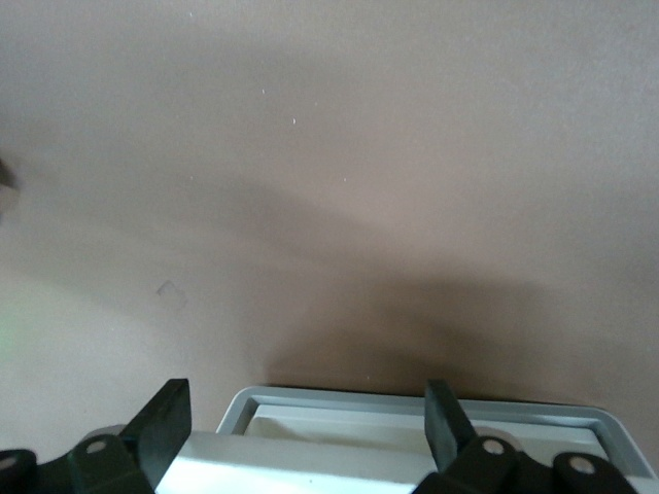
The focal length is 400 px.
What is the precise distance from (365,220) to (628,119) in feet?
0.507

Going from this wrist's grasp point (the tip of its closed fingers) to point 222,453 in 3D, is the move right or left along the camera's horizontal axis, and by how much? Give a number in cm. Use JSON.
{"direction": "left", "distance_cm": 4.5}

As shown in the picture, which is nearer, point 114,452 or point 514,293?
point 114,452

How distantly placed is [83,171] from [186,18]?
0.139 metres

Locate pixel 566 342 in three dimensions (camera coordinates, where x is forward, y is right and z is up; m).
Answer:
(0.270, 0.159, -0.062)

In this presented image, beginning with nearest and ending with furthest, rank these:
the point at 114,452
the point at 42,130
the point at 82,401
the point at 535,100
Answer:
the point at 114,452 < the point at 535,100 < the point at 42,130 < the point at 82,401

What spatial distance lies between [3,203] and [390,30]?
0.327 m

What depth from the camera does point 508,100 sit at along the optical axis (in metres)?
0.218

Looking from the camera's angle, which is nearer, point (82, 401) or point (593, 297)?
point (593, 297)

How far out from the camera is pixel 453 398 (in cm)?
13.2

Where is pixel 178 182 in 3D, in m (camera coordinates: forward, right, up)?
(0.281, -0.109, 0.049)

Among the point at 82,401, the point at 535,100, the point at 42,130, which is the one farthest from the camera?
the point at 82,401

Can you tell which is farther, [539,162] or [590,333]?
[590,333]

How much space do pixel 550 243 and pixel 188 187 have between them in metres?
0.242

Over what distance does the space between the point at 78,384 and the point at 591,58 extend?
492 millimetres

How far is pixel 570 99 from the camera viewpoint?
0.694 feet

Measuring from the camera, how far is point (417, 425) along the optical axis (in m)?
0.294

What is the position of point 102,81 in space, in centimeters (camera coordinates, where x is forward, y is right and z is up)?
(26.1, -15.2, 11.2)

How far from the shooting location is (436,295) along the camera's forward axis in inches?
10.86

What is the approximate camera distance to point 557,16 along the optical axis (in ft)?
0.651

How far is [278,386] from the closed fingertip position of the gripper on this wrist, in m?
0.189

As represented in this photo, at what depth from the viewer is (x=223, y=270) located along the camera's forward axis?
0.303 meters

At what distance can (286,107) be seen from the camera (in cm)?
24.4

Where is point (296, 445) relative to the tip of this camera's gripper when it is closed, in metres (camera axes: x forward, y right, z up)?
(0.033, -0.008, -0.034)

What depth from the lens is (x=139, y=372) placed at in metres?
0.370

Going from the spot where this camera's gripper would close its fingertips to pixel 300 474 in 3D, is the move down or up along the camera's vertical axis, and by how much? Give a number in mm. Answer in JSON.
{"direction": "down", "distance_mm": 41}

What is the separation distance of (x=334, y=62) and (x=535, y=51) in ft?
0.353
